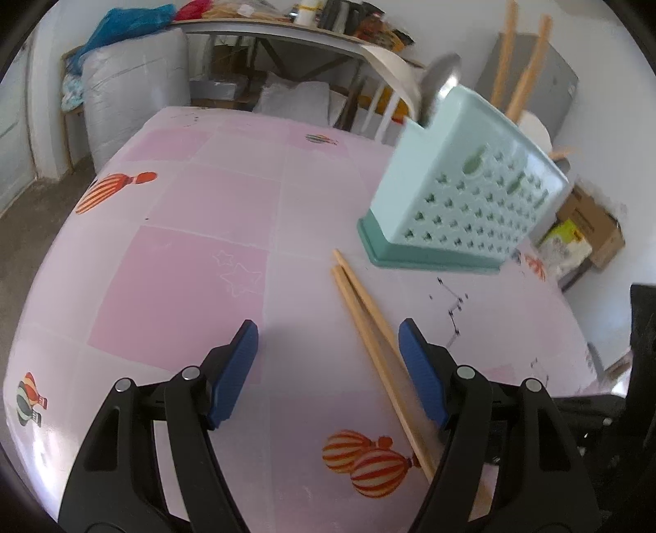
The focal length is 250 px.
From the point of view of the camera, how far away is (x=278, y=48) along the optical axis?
133.9 centimetres

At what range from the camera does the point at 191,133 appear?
0.863ft

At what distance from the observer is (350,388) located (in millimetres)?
120

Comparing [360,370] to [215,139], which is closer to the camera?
[360,370]

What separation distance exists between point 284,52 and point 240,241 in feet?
6.44

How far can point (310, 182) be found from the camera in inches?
9.86

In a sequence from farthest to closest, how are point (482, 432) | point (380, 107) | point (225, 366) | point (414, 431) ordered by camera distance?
point (380, 107) > point (414, 431) > point (225, 366) > point (482, 432)

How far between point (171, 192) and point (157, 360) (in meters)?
0.14

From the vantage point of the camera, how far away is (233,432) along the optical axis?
3.42 inches

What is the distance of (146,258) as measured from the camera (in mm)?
130

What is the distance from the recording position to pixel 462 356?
15.6 cm

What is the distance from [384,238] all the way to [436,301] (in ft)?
0.22

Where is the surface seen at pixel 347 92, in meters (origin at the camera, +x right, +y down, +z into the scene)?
(0.120, -1.175, 1.477)

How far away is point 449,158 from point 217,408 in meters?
0.17

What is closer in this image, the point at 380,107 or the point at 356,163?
the point at 356,163

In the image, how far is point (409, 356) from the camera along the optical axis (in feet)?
0.33

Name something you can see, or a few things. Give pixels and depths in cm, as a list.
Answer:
- pink balloon-print tablecloth (184, 267): 13.7 cm
- metal spoon (440, 86): 12.8 cm

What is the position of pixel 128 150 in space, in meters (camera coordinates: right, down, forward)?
(-0.241, -0.132, 0.206)
